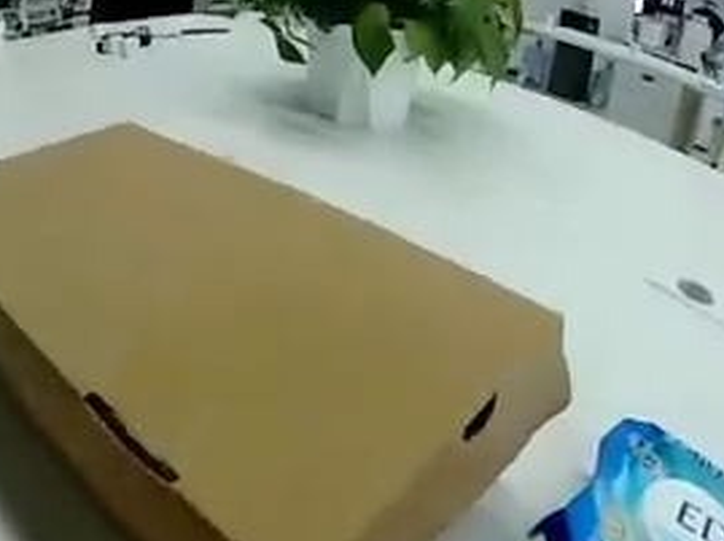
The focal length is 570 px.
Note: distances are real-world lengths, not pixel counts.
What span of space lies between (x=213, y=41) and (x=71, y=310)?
1.174m

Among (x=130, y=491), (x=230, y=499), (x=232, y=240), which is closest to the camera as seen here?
(x=230, y=499)

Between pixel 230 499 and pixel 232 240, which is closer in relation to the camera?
pixel 230 499

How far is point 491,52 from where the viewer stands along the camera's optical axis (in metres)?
0.622

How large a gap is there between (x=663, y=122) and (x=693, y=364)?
2840 millimetres

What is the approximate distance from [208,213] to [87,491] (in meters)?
0.133

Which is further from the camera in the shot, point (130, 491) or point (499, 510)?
point (499, 510)

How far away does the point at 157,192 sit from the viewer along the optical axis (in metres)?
0.254

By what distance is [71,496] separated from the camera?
0.206m

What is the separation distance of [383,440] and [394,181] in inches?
16.96

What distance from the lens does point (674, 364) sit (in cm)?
35.5

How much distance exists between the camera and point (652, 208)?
0.616 metres

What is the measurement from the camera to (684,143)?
9.579 ft

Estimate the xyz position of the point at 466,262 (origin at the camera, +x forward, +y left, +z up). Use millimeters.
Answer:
(429, -80, 7)

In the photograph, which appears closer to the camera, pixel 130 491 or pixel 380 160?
pixel 130 491

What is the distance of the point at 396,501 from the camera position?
128 millimetres

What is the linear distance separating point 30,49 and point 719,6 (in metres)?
6.710

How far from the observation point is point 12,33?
4.165 meters

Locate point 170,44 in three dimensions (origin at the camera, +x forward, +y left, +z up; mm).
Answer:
(1128, 401, 505)

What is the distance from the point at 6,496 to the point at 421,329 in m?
0.190

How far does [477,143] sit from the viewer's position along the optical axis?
2.294 ft

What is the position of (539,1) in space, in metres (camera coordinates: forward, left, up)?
(4.983, -1.814, 2.650)

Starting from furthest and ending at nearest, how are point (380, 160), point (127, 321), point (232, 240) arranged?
point (380, 160), point (232, 240), point (127, 321)
